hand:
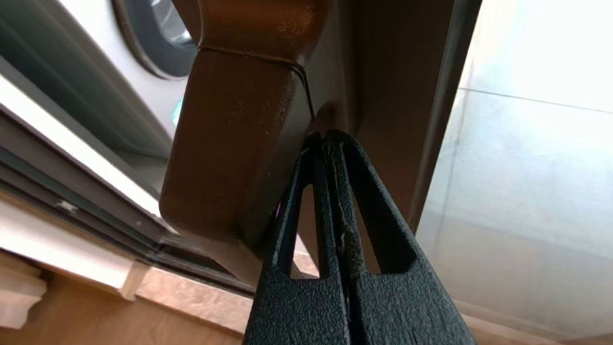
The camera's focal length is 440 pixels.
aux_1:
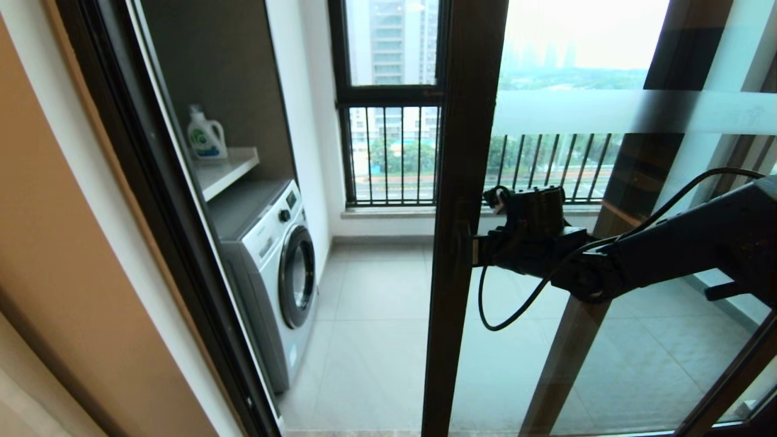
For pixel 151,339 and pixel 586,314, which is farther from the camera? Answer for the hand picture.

It's pixel 151,339.

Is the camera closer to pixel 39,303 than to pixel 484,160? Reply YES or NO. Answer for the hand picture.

NO.

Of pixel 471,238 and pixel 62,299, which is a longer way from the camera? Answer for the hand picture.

Pixel 62,299, it's more distant.

